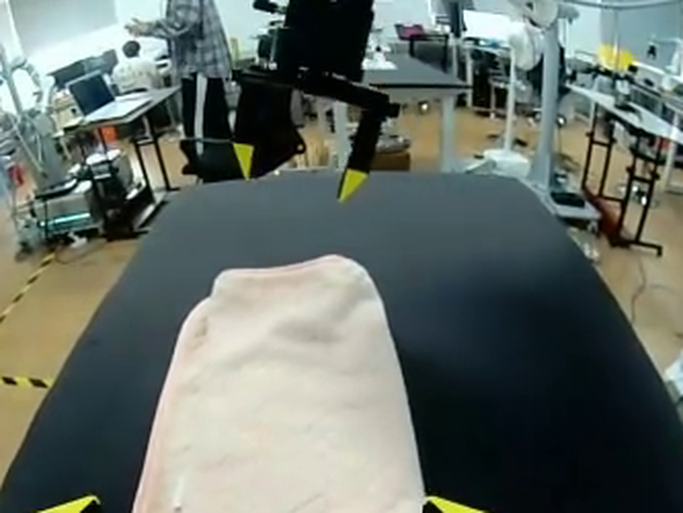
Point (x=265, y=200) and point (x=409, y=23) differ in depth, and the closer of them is point (x=265, y=200).
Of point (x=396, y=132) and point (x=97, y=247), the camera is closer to point (x=97, y=247).
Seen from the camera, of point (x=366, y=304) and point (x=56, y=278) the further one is point (x=56, y=278).
